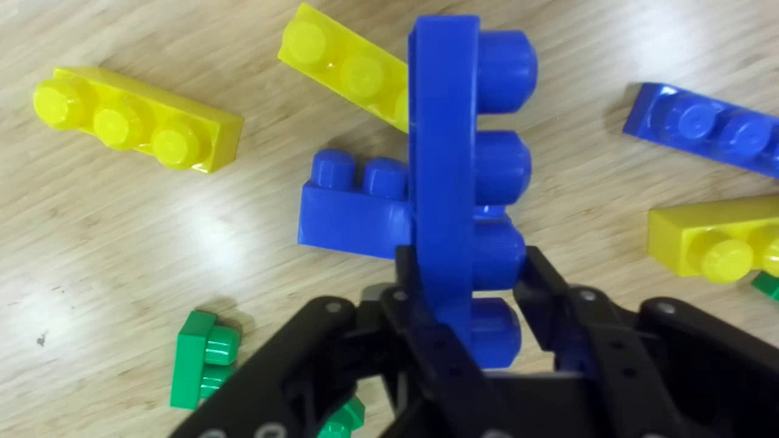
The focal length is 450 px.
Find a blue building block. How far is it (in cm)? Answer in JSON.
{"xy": [680, 119], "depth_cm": 23.7}
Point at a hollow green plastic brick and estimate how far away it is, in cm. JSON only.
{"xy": [207, 342], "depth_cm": 30.6}
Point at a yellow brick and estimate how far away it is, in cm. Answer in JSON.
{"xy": [90, 101], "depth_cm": 23.5}
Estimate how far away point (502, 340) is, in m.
0.15
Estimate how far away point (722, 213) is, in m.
0.26
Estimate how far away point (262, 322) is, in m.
0.33
